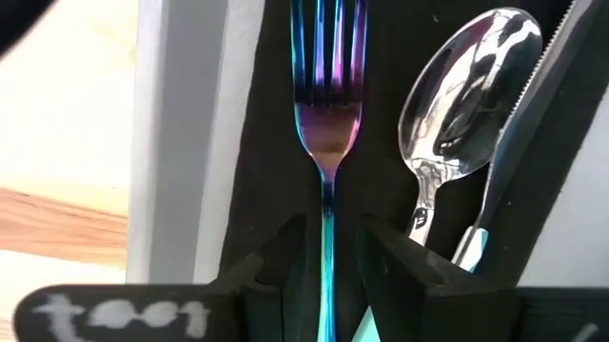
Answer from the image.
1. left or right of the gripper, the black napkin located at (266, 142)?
Left, no doubt.
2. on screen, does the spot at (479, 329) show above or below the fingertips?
The spot at (479, 329) appears below the fingertips in the image.
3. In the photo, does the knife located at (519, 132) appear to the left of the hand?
no
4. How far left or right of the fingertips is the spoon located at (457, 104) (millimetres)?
Best guess: 44 millimetres right.
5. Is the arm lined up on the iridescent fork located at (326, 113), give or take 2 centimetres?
no
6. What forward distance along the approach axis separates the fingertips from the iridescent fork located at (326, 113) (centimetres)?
About 2 centimetres.
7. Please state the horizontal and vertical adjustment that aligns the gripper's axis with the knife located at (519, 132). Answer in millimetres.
You'd move 69 millimetres right and 31 millimetres up.
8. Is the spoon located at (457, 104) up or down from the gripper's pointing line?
Move up.
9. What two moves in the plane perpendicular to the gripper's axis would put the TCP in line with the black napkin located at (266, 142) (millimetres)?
Go 26 millimetres left and 26 millimetres up.
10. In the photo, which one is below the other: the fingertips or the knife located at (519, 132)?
In the photo, the fingertips are below the knife located at (519, 132).
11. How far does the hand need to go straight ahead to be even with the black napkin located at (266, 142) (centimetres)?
2 centimetres or so.
